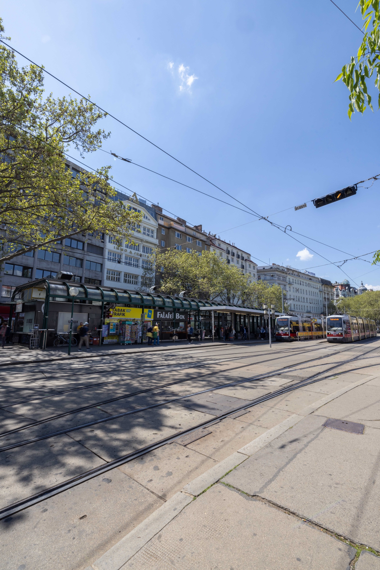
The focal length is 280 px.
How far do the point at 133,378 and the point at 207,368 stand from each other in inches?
128

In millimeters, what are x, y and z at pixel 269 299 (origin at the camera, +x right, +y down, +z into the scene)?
(14366, 2692, 50969)

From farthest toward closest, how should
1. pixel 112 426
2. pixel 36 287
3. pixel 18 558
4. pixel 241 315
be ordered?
pixel 241 315 → pixel 36 287 → pixel 112 426 → pixel 18 558

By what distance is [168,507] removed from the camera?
271 centimetres

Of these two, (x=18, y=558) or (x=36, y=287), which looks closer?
(x=18, y=558)

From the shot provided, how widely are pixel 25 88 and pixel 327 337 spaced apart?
98.9 feet

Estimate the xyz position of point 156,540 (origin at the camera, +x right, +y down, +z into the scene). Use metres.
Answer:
(-0.28, 2.10, 2.32)

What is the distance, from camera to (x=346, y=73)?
3191 millimetres

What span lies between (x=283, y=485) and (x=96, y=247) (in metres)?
40.6

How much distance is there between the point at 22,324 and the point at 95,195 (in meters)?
10.3

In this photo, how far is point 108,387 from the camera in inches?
312

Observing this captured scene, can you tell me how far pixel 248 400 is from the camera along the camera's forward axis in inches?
264

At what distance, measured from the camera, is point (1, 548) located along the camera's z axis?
2320 mm

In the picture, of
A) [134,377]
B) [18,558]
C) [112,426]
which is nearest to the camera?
[18,558]

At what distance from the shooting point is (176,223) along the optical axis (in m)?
59.2

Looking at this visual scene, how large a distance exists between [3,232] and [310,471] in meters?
34.3

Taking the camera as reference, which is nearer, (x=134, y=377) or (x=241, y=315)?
(x=134, y=377)

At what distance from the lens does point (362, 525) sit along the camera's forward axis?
2459 millimetres

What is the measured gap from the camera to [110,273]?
137 feet

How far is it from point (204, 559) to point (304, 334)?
3539 cm

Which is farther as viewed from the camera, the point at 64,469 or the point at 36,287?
the point at 36,287

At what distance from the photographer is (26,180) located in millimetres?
12586

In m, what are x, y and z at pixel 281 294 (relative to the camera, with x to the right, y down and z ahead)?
(19.08, 1.89, 59.00)
